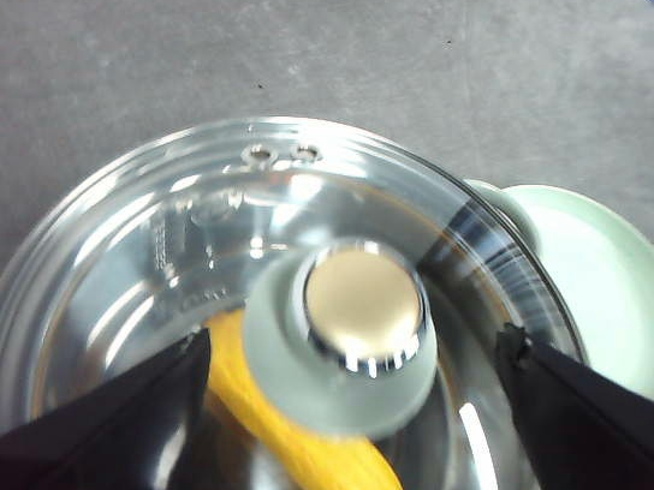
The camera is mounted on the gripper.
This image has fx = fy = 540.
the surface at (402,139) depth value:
497 millimetres
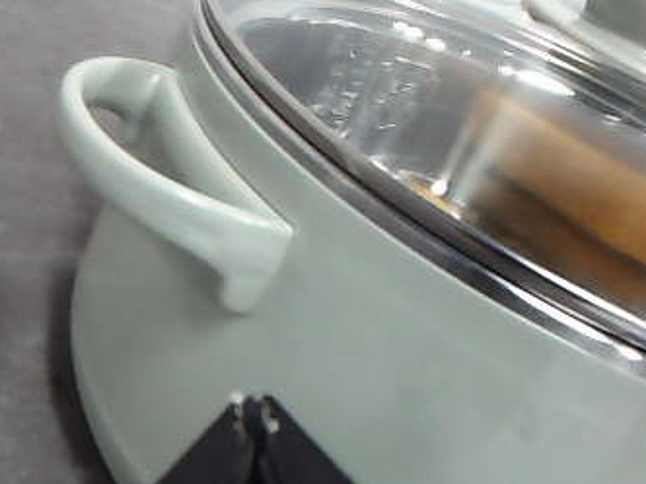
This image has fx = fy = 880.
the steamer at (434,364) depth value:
185 millimetres
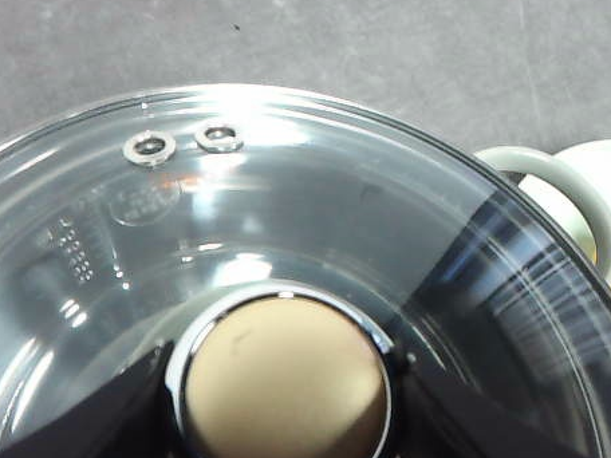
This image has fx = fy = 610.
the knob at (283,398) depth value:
116 millimetres
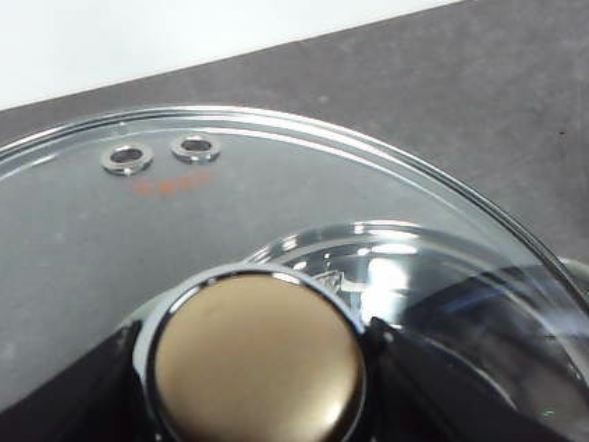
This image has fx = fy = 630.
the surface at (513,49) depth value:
834 millimetres
